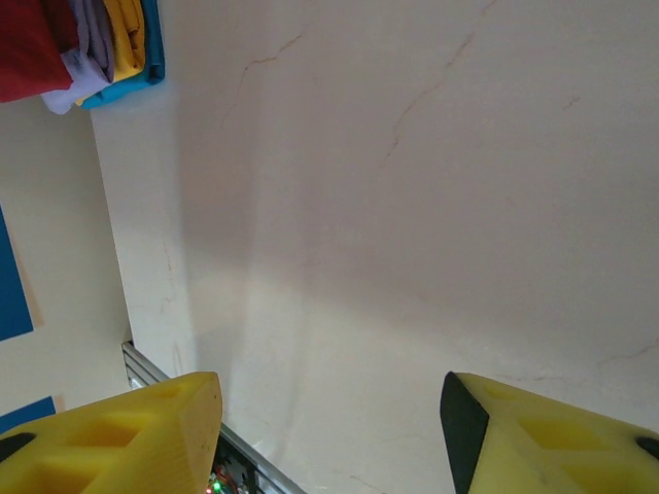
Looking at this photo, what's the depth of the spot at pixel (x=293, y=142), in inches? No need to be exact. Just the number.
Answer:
12
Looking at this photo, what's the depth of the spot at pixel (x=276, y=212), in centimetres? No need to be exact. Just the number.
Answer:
34
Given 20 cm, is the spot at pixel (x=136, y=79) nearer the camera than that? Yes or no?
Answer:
no
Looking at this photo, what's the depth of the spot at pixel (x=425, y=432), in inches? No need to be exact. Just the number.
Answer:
11
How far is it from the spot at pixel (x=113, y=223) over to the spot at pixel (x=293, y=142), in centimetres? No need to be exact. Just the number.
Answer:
47
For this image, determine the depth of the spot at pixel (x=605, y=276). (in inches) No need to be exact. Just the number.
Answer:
7
